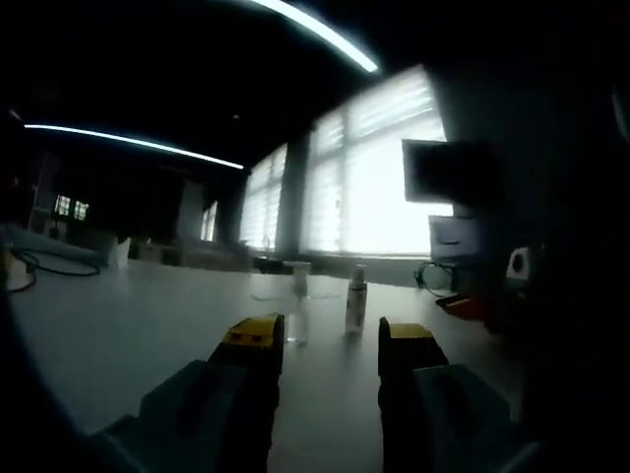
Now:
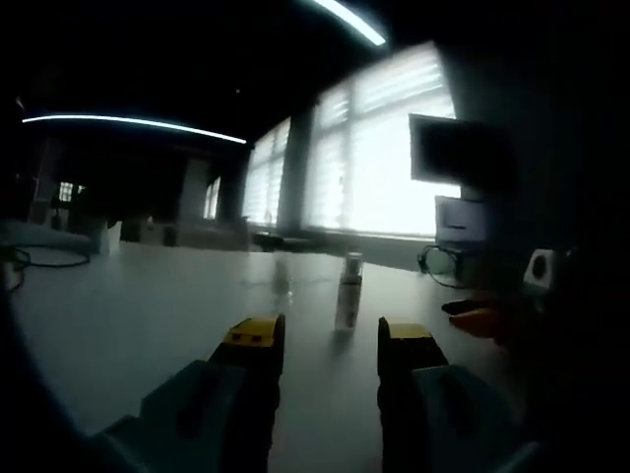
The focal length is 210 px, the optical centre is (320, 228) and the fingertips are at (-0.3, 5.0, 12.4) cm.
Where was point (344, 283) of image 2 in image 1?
[352, 289]
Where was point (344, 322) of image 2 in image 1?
[353, 324]
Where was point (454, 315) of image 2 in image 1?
[447, 305]
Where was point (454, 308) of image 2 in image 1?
[447, 301]
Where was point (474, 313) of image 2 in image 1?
[465, 301]
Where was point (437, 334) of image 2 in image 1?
[437, 334]
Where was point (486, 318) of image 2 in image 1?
[475, 305]
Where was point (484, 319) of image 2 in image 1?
[474, 305]
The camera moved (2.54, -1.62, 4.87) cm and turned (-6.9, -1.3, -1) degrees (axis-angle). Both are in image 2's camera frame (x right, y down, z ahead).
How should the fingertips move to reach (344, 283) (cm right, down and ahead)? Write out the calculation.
Same point in image 1: (352, 289)
Lens distortion: too large to triangulate
Estimated depth: about 28.6 cm
Right of the camera: about 3.3 cm
Down from the camera: about 7.7 cm
From the fingertips = (right, down, depth) - fingertips = (3.3, 7.7, 28.6) - (-0.3, 5.0, 12.4) = (3.6, 2.7, 16.2) cm
Between the fingers? no
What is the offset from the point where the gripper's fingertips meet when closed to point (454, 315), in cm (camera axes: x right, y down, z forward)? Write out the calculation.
Same point in image 1: (447, 305)
Lens distortion: large, but it mostly cancels out here
Corrected for the turn = (447, 305) rotated by (6.9, 1.3, 1) degrees = (448, 280)
Disparity in y = 280 - 315 = -35 px
Pixels from centre = 280 - 228 = 52 px
Depth = (focal length * move down - pixels from centre * move ahead) / disparity = (210 * (-1.62) - 52 * 4.87) / (-35) = (-340.2 - 253.24) / (-35) = -593.44 / (-35) = 17.0 cm
Right of the camera: about 13.8 cm
Down from the camera: about 9.1 cm
From the fingertips = (right, down, depth) - fingertips = (13.8, 9.1, 17.0) - (-0.3, 5.0, 12.4) = (14.1, 4.1, 4.6) cm
Between the fingers? no
